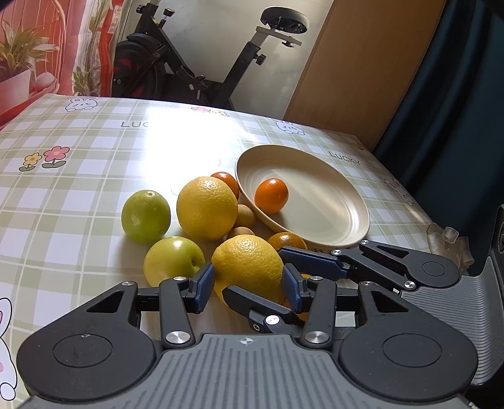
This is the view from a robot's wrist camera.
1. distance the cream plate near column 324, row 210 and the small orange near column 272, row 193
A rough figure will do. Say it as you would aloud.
ten centimetres
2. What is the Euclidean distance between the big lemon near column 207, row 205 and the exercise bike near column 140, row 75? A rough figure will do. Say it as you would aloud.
one hundred ten centimetres
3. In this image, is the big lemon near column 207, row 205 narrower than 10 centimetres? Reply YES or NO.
YES
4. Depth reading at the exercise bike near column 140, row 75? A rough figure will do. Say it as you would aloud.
ninety-two centimetres
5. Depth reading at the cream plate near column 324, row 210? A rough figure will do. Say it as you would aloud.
thirty centimetres
